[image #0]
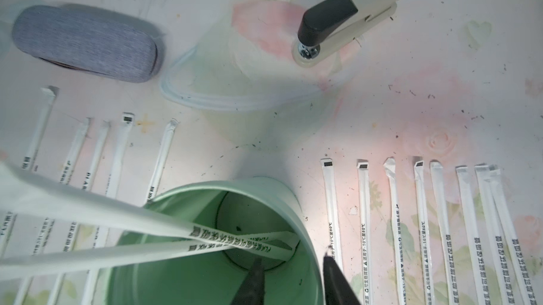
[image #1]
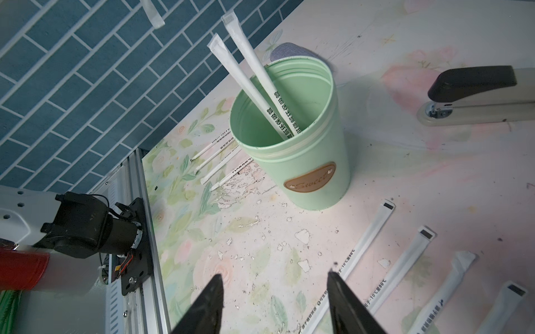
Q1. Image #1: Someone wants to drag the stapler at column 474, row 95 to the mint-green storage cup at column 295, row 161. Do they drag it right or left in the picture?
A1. Left.

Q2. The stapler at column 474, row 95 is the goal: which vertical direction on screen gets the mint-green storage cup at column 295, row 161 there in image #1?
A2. Up.

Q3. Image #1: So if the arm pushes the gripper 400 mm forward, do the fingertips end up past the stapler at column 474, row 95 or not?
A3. Yep.

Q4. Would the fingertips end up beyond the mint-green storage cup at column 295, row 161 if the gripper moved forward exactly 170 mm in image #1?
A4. Yep.

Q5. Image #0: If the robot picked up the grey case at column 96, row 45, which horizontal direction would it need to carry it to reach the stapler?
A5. Right.

